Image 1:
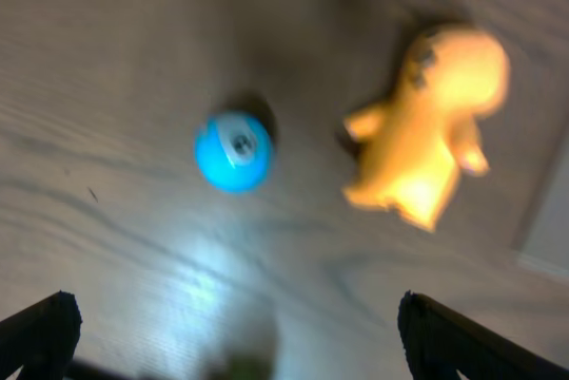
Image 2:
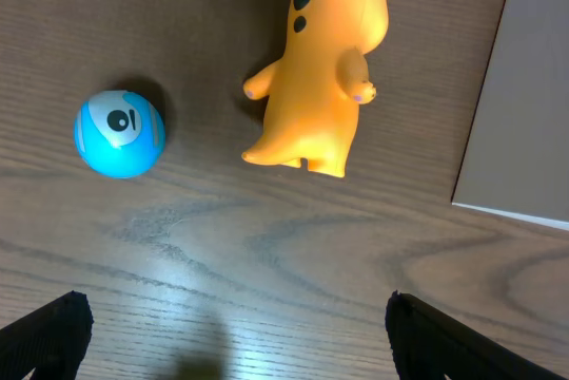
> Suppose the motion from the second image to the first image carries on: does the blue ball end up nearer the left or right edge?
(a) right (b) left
a
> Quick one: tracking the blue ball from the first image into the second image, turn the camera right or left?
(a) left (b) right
a
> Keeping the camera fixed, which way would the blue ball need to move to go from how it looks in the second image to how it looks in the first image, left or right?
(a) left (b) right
b
